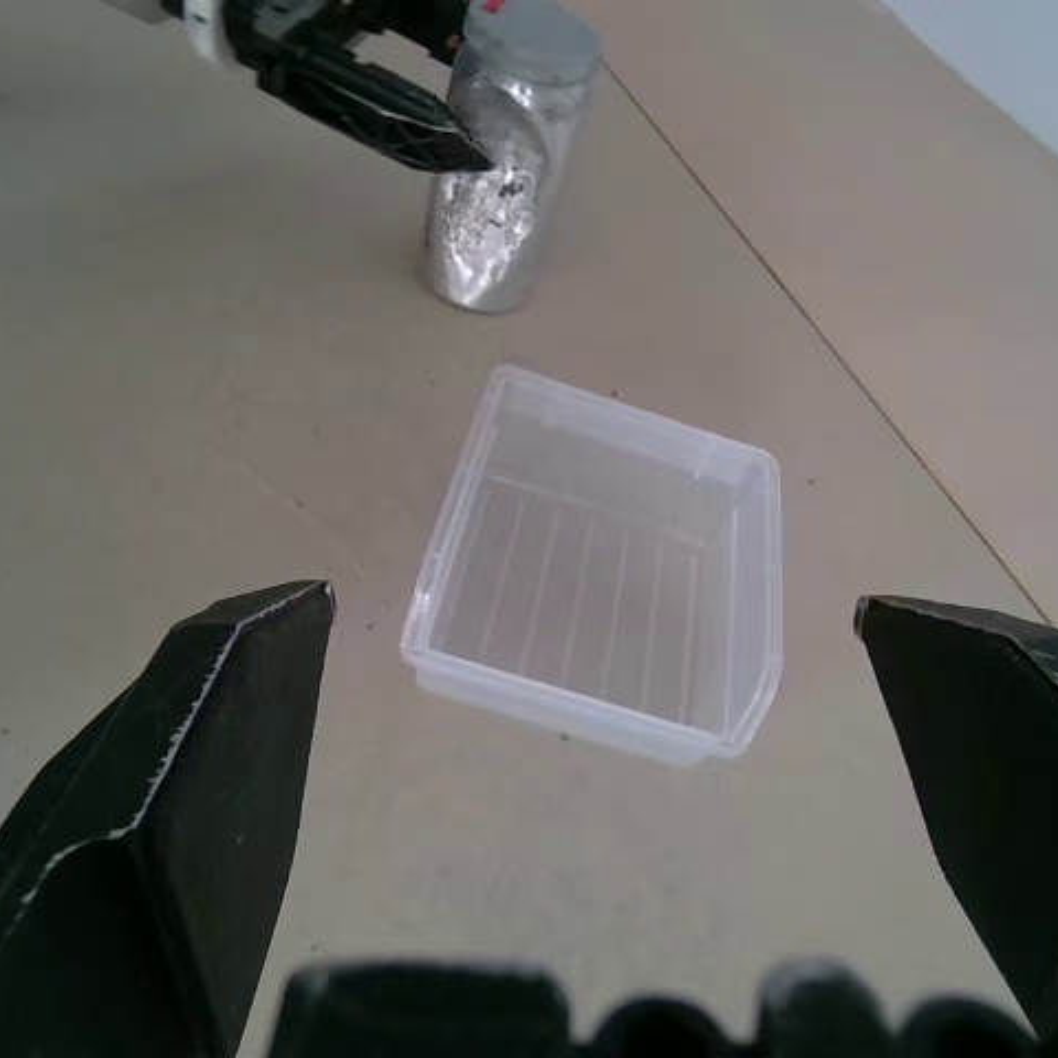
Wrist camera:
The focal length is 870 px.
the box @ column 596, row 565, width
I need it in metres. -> Close to 0.115 metres.
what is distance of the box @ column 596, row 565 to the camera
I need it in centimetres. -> About 30.5 centimetres from the camera.
